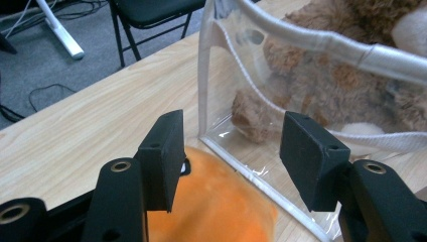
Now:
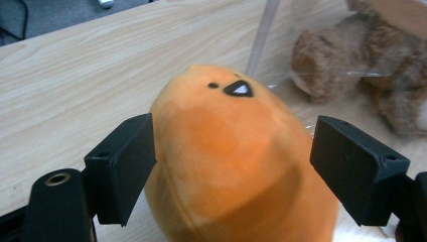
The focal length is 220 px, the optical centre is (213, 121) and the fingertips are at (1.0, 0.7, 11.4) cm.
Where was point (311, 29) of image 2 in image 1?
[243, 90]
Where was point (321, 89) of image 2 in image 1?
[259, 136]
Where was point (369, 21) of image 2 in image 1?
[285, 78]
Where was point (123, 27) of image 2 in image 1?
[91, 102]
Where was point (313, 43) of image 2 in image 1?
[245, 103]
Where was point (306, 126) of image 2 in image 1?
[252, 171]
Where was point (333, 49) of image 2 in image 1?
[261, 106]
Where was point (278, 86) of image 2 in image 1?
[230, 133]
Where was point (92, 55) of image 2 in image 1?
[67, 133]
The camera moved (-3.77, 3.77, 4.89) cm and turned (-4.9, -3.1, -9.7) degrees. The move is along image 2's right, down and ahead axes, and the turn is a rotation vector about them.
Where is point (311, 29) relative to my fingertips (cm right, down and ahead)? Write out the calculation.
In image 1: (243, 90)
Lens distortion: small
With the camera's turn undone = (243, 90) rotated by (4.9, 3.1, 9.7) degrees = (262, 77)
Shift in x = 262 - 311 = -49 px
Pixels from centre = 262 - 213 = 49 px
Depth = (focal length * move right - pixels from centre * move ahead) / shift = (220 * (-3.77) - 49 * 4.89) / (-49) = (-829.4 - 239.61) / (-49) = -1069.01 / (-49) = 21.8 cm
Right of the camera = (x - centre x) * depth / focal length = (311 - 213) * 21.8 / 220 = 9.7 cm
Down from the camera = (y - centre y) * depth / focal length = (29 - 121) * 21.8 / 220 = -9.1 cm
Offset = (right, down, depth) - fingertips = (9.7, -9.1, 21.8) - (1.0, 0.7, 11.4) = (8.7, -9.8, 10.4) cm
If I closed now, would that point be between the fingertips? no
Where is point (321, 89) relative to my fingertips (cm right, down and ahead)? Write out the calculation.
In image 1: (259, 136)
Lens distortion: small
With the camera's turn undone = (259, 136) rotated by (4.9, 3.1, 9.7) degrees = (270, 126)
Shift in x = 270 - 321 = -51 px
Pixels from centre = 270 - 213 = 57 px
Depth = (focal length * move right - pixels from centre * move ahead) / shift = (220 * (-3.77) - 57 * 4.89) / (-51) = (-829.4 - 278.73) / (-51) = -1108.13 / (-51) = 21.7 cm
Right of the camera = (x - centre x) * depth / focal length = (321 - 213) * 21.7 / 220 = 10.7 cm
Down from the camera = (y - centre y) * depth / focal length = (89 - 121) * 21.7 / 220 = -3.2 cm
Offset = (right, down, depth) - fingertips = (10.7, -3.2, 21.7) - (1.0, 0.7, 11.4) = (9.7, -3.9, 10.3) cm
If I closed now, would that point be between the fingertips? no
